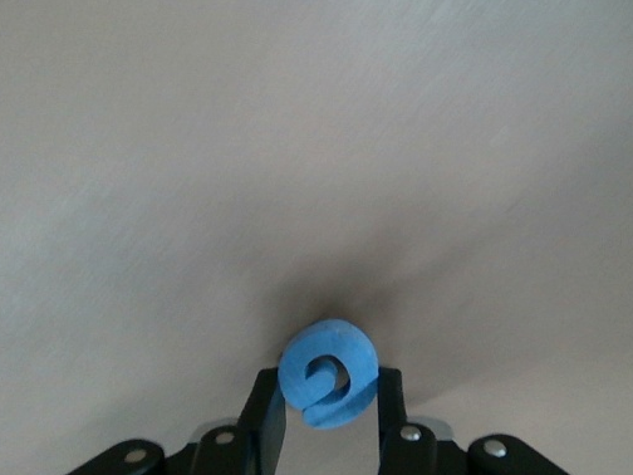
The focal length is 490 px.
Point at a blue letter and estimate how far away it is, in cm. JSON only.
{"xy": [329, 373], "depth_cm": 14.6}
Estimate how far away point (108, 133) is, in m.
0.150
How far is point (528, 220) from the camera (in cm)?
15.6
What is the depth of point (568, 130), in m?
0.152
